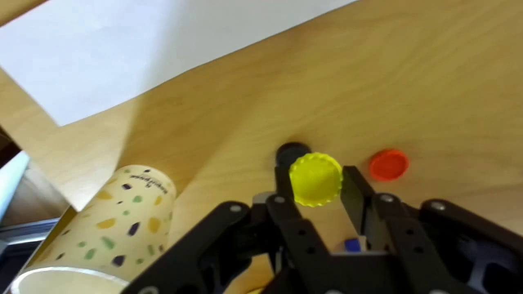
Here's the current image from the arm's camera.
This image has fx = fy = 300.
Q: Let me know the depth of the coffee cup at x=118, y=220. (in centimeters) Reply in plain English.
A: Somewhere near 21.2 cm.
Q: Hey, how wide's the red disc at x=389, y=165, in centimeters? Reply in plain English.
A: Something like 3.1 cm.
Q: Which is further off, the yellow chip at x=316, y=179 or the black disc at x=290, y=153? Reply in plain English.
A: My answer is the black disc.
